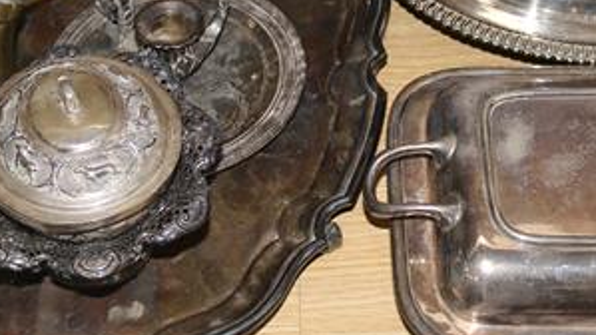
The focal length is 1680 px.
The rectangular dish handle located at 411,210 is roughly 2.1 inches across.
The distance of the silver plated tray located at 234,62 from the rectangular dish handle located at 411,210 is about 6.9 inches.
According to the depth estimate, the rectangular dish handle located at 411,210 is 37.0 inches from the camera.
